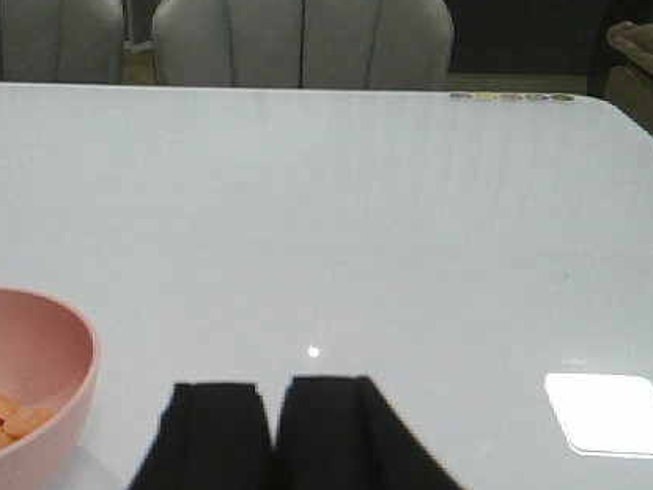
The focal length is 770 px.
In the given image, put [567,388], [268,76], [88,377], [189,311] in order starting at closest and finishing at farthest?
[88,377], [567,388], [189,311], [268,76]

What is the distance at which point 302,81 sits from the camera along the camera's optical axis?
52.47 inches

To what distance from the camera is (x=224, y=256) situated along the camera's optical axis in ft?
1.768

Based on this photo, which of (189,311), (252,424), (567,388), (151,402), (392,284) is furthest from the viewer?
(392,284)

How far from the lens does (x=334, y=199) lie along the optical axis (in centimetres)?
63.3

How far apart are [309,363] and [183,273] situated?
12.6 cm

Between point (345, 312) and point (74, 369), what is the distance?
17.8cm

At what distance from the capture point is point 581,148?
2.505 ft

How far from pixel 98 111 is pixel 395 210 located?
0.368 meters

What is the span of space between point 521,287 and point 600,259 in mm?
78

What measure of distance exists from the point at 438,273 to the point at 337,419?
17.31 inches

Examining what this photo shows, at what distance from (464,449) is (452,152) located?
41.0 centimetres

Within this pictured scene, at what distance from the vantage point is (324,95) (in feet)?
2.920

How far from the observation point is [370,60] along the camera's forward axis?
1.285 metres

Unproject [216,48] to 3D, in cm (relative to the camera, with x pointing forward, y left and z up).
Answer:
(125.5, 18.0, 32.3)

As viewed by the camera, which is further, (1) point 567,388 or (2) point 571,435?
(1) point 567,388

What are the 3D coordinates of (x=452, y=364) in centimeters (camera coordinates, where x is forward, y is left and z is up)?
(44.3, -7.0, -6.6)

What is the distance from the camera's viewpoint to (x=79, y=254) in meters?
0.529

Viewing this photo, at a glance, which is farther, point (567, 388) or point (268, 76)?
point (268, 76)

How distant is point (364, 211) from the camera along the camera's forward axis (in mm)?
614

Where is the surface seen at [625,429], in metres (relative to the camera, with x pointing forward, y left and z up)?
(0.405, -0.147, -0.091)

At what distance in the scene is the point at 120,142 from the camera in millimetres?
727

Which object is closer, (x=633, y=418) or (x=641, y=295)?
(x=633, y=418)
